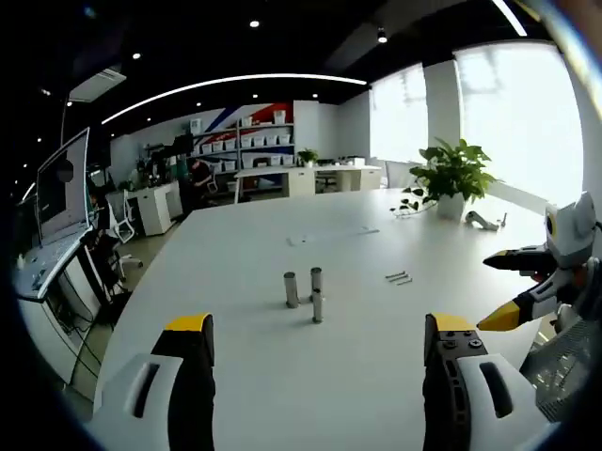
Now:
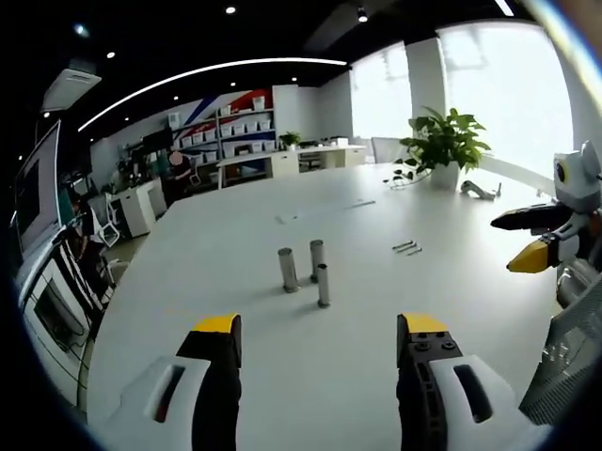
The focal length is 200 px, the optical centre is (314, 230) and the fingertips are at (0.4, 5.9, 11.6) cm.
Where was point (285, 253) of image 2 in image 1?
[289, 276]
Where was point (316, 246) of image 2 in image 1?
[315, 273]
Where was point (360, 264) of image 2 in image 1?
[355, 289]
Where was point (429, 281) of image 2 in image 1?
[414, 309]
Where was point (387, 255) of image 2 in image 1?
[381, 282]
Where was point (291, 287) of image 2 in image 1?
[292, 303]
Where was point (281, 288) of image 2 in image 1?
[284, 304]
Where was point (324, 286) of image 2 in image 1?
[318, 307]
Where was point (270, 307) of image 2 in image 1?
[271, 319]
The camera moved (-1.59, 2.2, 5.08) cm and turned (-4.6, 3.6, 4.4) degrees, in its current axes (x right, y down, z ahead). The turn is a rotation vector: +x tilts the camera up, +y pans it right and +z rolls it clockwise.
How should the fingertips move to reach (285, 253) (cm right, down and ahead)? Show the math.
Match in image 1: (289, 276)
Lens distortion: small
Without the rotation = (289, 276) rotated by (4.6, -3.6, -4.4) degrees = (280, 262)
Parallax in y = 262 - 253 = 9 px, too small to triangulate
Estimated depth ~ 25.6 cm
Right of the camera = (x - centre x) * depth / focal length = (285 - 314) * 25.6 / 200 = -3.7 cm
Down from the camera = (y - centre y) * depth / focal length = (253 - 230) * 25.6 / 200 = 2.9 cm
Offset = (right, down, depth) - fingertips = (-3.7, 2.9, 25.6) - (0.4, 5.9, 11.6) = (-4.1, -3.0, 14.0) cm
Is that point where the fingertips would close? no
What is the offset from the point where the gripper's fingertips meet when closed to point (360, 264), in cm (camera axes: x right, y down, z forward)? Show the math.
Match in image 1: (355, 289)
Lens distortion: small
Without the rotation = (355, 289) rotated by (4.6, -3.6, -4.4) degrees = (345, 269)
Parallax in x = 345 - 360 = -15 px
Pixels from centre = 345 - 314 = 31 px
Depth = (focal length * move right - pixels from centre * move ahead) / parallax = (200 * (-1.59) - 31 * 5.08) / (-15) = (-318 - 157.48) / (-15) = -475.48 / (-15) = 31.7 cm
Right of the camera ~ 7.5 cm
Down from the camera ~ 5.6 cm
Offset = (right, down, depth) - fingertips = (7.5, 5.6, 31.7) - (0.4, 5.9, 11.6) = (7.1, -0.3, 20.1) cm
Is that point where the fingertips would close? no
